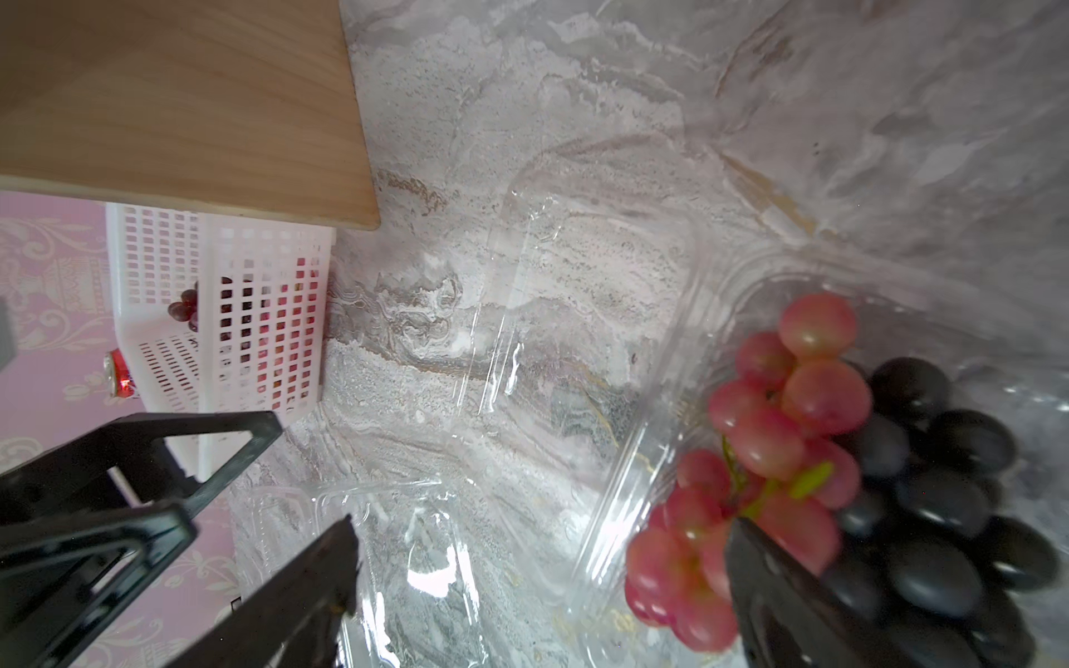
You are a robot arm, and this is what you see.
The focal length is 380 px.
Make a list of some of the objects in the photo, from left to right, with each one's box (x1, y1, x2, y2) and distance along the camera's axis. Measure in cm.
- red can: [104, 348, 136, 398], 45.7 cm
- white plastic basket: [107, 203, 335, 480], 30.5 cm
- red grape bunch: [168, 283, 198, 332], 41.8 cm
- clear plastic container: [242, 480, 489, 668], 32.2 cm
- clear plastic container: [567, 243, 1069, 667], 16.5 cm

